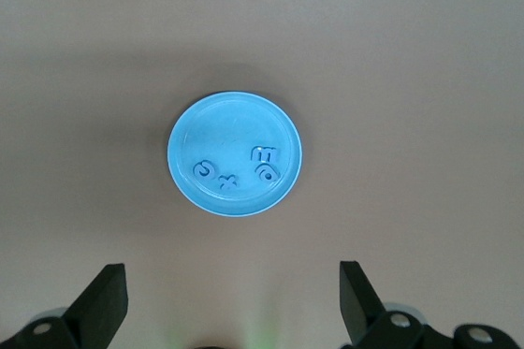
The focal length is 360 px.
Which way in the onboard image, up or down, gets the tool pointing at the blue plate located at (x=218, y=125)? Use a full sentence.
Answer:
It has to go up to point at the blue plate located at (x=218, y=125).
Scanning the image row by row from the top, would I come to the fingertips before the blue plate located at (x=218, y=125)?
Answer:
No.
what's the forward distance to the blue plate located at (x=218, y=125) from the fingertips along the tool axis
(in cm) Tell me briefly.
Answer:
I'd say 38.2cm.
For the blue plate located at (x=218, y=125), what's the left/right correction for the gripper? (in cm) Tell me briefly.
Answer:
4.2cm left, roughly.
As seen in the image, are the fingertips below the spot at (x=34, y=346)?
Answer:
No.
